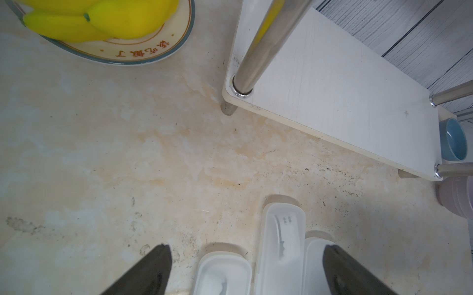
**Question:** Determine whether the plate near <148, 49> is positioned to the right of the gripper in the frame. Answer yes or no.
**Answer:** No.

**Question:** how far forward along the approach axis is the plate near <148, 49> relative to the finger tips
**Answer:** 0.192 metres.

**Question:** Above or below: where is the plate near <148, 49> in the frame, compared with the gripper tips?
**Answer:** Above.

